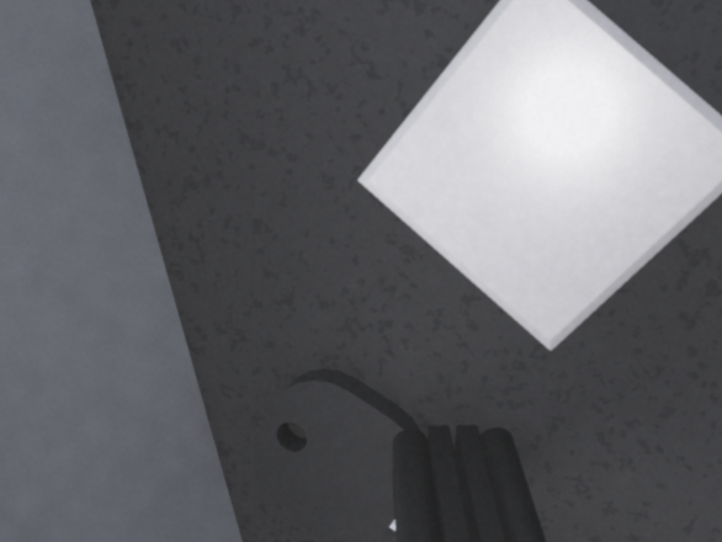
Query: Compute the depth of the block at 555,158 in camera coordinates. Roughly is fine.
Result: Close to 5 cm.
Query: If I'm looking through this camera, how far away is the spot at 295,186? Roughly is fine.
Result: Roughly 8 cm from the viewpoint.
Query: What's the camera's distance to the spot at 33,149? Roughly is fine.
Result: The spot at 33,149 sits about 7 cm away.
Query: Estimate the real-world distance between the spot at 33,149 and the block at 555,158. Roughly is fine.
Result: 5 cm
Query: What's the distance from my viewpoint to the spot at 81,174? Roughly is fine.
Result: Its depth is about 7 cm.
